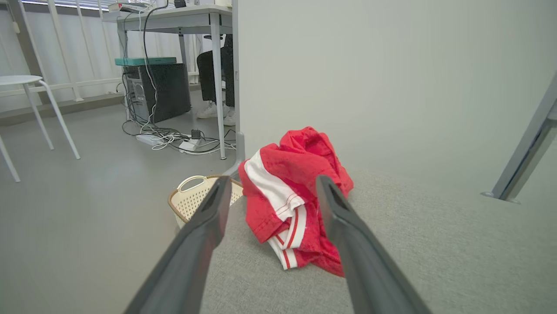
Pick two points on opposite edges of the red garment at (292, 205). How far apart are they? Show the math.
Real size ~ 17.3 cm
Opposite edges: (285, 269), (301, 130)
Apparent size = sqrt((301 - 285)**2 + (269 - 130)**2) = 140 px
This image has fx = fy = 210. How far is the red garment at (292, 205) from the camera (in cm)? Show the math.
Depth = focal length * real size / apparent size = 210 * 17.3 / 140 = 25.9 cm
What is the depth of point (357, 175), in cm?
45.5
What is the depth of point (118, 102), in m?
2.390
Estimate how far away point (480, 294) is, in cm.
21.5
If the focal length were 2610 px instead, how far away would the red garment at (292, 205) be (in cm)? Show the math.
Depth = focal length * real size / apparent size = 2610 * 17.3 / 140 = 322.5 cm
